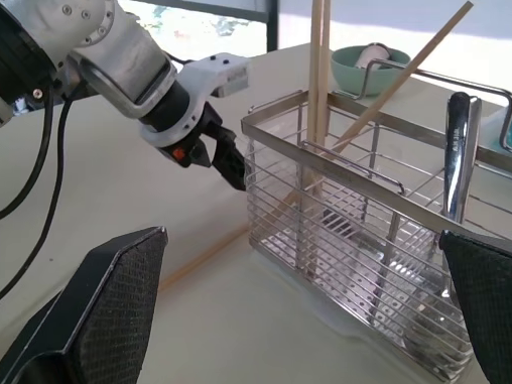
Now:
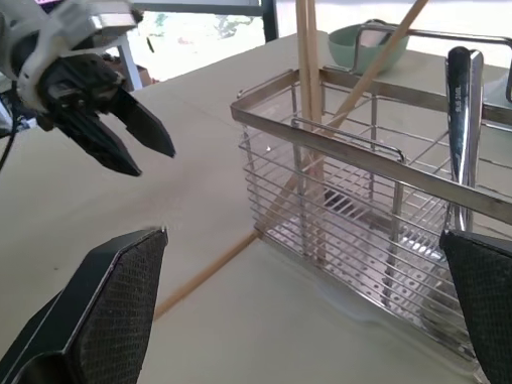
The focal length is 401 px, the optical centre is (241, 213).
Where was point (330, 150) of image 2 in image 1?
[333, 174]
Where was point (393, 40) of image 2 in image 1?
[401, 78]
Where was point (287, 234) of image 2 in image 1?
[280, 245]
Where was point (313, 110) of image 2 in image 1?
[318, 131]
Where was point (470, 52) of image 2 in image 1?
[470, 98]
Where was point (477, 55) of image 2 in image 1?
[475, 101]
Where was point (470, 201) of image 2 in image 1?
hidden
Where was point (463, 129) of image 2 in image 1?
[457, 167]
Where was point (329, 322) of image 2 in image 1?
[314, 334]
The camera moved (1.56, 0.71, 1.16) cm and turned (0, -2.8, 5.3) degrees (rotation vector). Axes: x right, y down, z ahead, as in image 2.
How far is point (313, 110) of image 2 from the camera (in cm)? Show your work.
Match in image 1: (318, 131)
Lens distortion: small
Without the rotation = (318, 131) rotated by (0, 2.8, -5.3) degrees = (330, 122)
Parallax in x = 330 - 313 = 17 px
Pixels from centre = 330 - 241 = 89 px
Depth = (focal length * move right - pixels from centre * move ahead) / parallax = (401 * 1.56 - 89 * 1.16) / 17 = (625.56 - 103.24) / 17 = 522.32 / 17 = 30.7 cm
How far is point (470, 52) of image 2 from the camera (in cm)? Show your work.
Match in image 1: (470, 98)
Lens distortion: small
Without the rotation = (470, 98) rotated by (0, 2.8, -5.3) degrees = (485, 72)
Parallax in y = 72 - 52 = 20 px
Pixels from centre = 72 - 213 = -141 px
Depth = (focal length * move down - pixels from centre * move ahead) / parallax = (401 * 0.71 - (-141) * 1.16) / 20 = (284.71 - (-163.56)) / 20 = 448.27 / 20 = 22.4 cm
